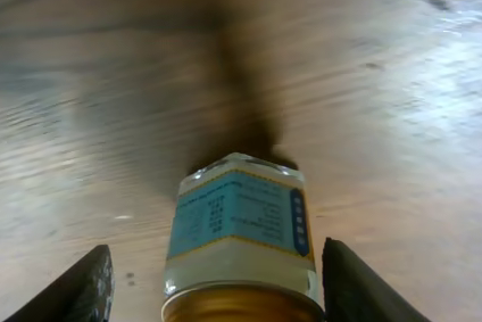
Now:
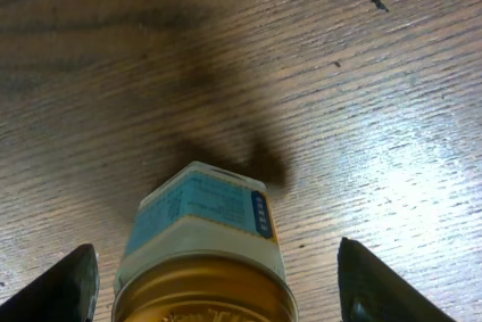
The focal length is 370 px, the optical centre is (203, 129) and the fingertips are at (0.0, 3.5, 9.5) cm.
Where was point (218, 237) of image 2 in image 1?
[257, 261]
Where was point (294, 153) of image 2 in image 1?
[330, 143]
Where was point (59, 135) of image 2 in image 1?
[84, 128]
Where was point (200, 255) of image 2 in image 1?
[239, 285]
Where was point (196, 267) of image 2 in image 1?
[234, 299]
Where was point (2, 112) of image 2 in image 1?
[23, 108]
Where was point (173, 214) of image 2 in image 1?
[215, 226]
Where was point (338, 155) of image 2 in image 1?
[368, 147]
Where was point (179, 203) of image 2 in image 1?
[220, 212]
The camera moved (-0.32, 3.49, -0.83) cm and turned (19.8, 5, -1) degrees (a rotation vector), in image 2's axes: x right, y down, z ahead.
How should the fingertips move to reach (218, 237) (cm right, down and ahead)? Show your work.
In image 1: (257, 261)
Lens distortion: small
With the camera's turn undone = (257, 261) rotated by (-19.8, -5, 1) degrees = (228, 432)
Parallax in y = 432 - 237 = 195 px
Pixels from centre = 432 - 129 = 303 px
Depth = (focal length * move down - pixels from centre * move ahead) / parallax = (370 * 3.49 - 303 * (-0.83)) / 195 = (1291.3 - (-251.49)) / 195 = 1542.79 / 195 = 7.9 cm
Right of the camera = (x - centre x) * depth / focal length = (218 - 203) * 7.9 / 370 = 0.3 cm
Down from the camera = (y - centre y) * depth / focal length = (237 - 129) * 7.9 / 370 = 2.3 cm
Offset = (right, down, depth) - fingertips = (0.3, 2.3, 7.9) - (0.0, 3.5, 9.5) = (0.3, -1.2, -1.6) cm
Is that point where the fingertips would close? maybe
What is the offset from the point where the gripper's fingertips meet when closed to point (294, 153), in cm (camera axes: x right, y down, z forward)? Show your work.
In image 1: (330, 143)
Lens distortion: small
With the camera's turn undone = (330, 143) rotated by (-19.8, -5, 1) degrees = (301, 278)
Parallax in y = 278 - 153 = 125 px
Pixels from centre = 278 - 129 = 149 px
Depth = (focal length * move down - pixels from centre * move ahead) / parallax = (370 * 3.49 - 149 * (-0.83)) / 125 = (1291.3 - (-123.67)) / 125 = 1414.97 / 125 = 11.3 cm
Right of the camera = (x - centre x) * depth / focal length = (294 - 203) * 11.3 / 370 = 2.8 cm
Down from the camera = (y - centre y) * depth / focal length = (153 - 129) * 11.3 / 370 = 0.7 cm
Offset = (right, down, depth) - fingertips = (2.8, 0.7, 11.3) - (0.0, 3.5, 9.5) = (2.8, -2.8, 1.8) cm
Is that point where the fingertips would close? no
